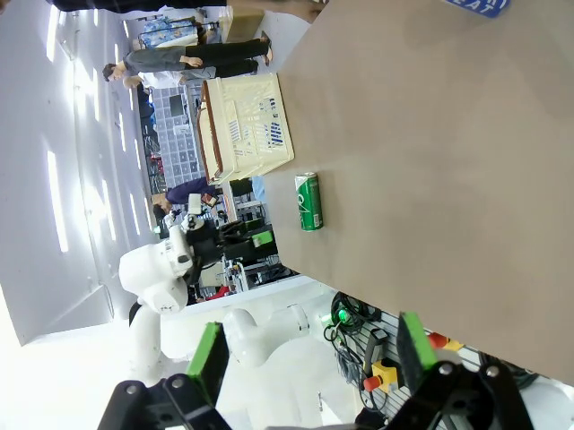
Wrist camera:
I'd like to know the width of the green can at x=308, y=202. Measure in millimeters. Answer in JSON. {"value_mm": 51}
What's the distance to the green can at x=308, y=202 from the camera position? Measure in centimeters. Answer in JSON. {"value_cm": 72.3}
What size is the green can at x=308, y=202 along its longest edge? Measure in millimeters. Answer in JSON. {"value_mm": 133}
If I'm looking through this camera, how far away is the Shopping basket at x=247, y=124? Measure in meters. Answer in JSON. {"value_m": 0.795}
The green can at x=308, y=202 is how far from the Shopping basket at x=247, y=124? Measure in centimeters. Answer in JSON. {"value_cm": 26.2}
